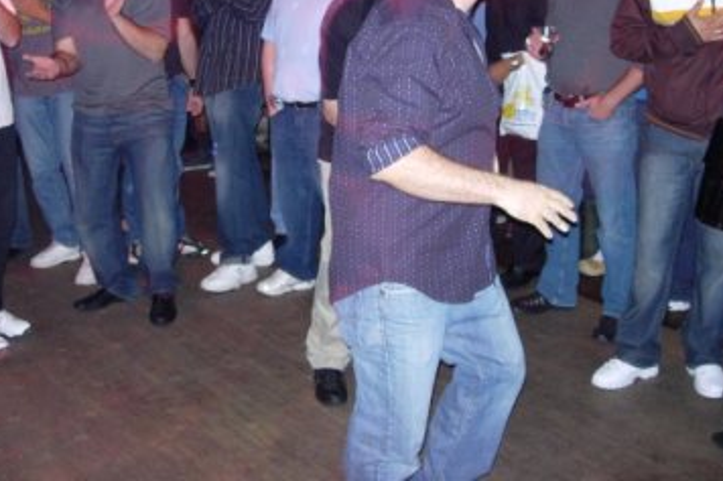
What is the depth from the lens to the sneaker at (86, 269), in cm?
478.0
